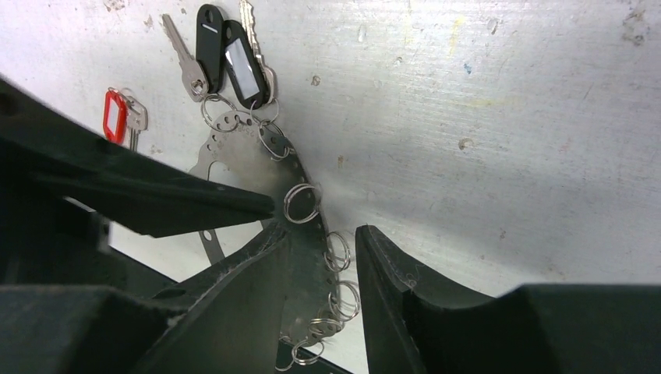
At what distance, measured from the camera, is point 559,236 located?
0.465 ft

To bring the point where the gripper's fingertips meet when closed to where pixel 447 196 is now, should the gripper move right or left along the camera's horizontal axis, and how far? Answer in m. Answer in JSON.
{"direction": "right", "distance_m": 0.059}

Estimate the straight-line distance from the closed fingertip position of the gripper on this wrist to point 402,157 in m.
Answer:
0.052

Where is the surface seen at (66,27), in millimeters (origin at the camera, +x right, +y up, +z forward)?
(-198, 120, 253)

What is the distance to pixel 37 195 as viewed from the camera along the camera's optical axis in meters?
0.123

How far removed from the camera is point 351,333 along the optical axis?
22.3 cm

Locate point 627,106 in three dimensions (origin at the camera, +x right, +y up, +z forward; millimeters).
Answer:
(104, 28, 117)

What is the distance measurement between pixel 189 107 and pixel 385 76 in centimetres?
13.4

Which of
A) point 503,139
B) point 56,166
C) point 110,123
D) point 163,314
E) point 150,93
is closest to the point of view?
point 163,314

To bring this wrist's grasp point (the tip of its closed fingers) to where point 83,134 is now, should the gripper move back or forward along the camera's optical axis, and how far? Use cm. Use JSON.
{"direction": "back", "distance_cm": 2.4}

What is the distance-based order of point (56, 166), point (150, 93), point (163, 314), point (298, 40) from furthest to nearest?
point (150, 93) > point (298, 40) > point (56, 166) > point (163, 314)

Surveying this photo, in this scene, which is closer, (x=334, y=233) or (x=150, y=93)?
(x=334, y=233)

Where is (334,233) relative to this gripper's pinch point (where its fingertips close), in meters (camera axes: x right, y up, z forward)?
(0.006, -0.009, 0.050)

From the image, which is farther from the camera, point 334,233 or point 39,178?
point 334,233

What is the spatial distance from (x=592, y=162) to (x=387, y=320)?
0.358 ft

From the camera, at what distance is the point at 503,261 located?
0.157 m

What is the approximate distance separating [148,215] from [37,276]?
1.80 inches

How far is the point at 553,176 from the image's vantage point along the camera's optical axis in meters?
0.135

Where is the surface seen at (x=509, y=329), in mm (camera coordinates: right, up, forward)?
(17, -14, 32)

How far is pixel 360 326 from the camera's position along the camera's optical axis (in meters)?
0.217

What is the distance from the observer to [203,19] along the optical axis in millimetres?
186

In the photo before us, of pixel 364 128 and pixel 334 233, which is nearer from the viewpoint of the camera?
pixel 364 128

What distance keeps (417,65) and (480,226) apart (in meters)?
0.078

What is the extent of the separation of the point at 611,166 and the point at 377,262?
3.99 inches

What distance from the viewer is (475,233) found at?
0.520 ft

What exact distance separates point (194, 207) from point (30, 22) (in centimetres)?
25.8

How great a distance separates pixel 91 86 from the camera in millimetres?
264
